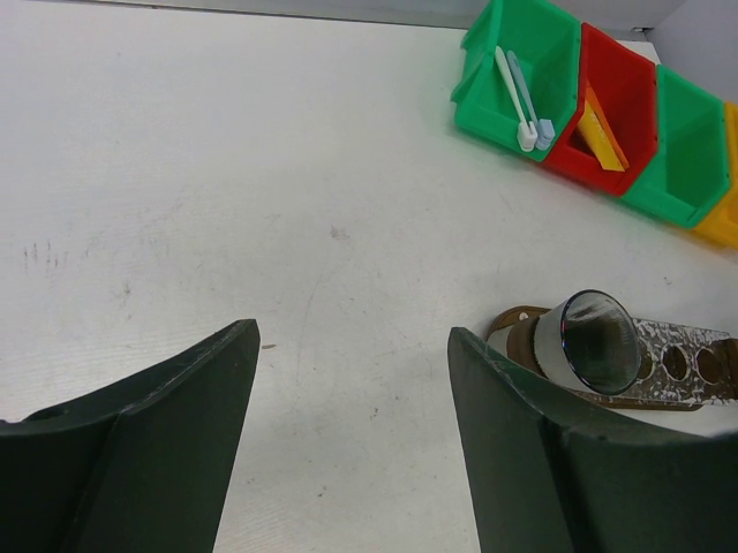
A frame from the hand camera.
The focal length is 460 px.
<question>Give the depth of the surface at (436, 38) relative to the camera. [meters] Reply in plain English.</question>
<answer>Roughly 0.570 metres.</answer>
<question>Who's closer to the camera, the surface at (113, 107) or the surface at (524, 99)? Reply in plain English.</question>
<answer>It's the surface at (113, 107).</answer>
<question>I need to know if the surface at (170, 207) is closer than 0.83 metres to the camera. Answer yes or no.</question>
<answer>yes</answer>
<question>Which is the more distant of the surface at (504, 224) and the surface at (22, 381)? Reply in plain English.</question>
<answer>The surface at (504, 224), it's more distant.</answer>
<question>From the camera, how far is the surface at (160, 47) in meters? Reply in plain English.</question>
<answer>The depth is 0.438 metres.</answer>
<question>Estimate the real-world distance between the surface at (22, 381) and the surface at (113, 107). [meters] Reply in plain English.</question>
<answer>That's roughly 0.245 metres.</answer>
<question>How far is the surface at (170, 207) from the surface at (524, 99) in meters? Reply in plain English.</question>
<answer>My estimate is 0.419 metres.</answer>
